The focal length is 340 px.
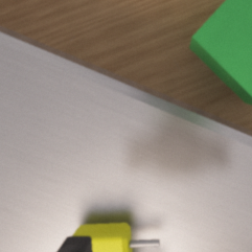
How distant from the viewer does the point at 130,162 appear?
0.208 meters

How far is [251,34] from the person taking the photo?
0.483 ft

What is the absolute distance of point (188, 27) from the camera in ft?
0.644

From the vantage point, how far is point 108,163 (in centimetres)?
21.0

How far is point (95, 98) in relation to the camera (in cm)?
20.7

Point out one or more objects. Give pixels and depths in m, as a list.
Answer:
- bin [46,166]: 0.216 m

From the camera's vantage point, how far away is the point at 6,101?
0.705 feet

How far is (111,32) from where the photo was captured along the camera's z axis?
0.204 meters
